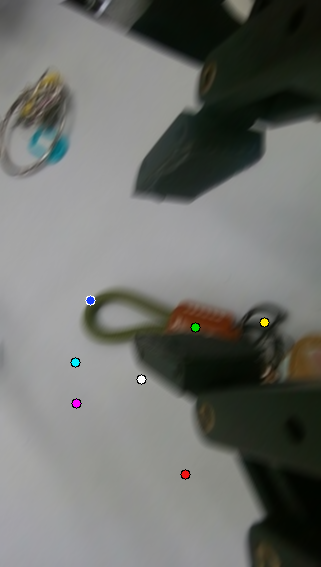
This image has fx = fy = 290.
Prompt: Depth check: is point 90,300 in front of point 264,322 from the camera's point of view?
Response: No.

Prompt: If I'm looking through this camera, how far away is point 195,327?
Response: Around 15.7 centimeters.

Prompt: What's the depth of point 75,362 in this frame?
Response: Around 19.5 centimeters.

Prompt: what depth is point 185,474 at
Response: Around 15.1 centimeters.

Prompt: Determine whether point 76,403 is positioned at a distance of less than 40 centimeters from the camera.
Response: Yes.

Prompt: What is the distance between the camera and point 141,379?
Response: Around 17.3 centimeters.

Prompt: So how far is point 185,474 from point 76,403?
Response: Around 8.0 centimeters.

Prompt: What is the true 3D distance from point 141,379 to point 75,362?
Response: Around 5.1 centimeters.

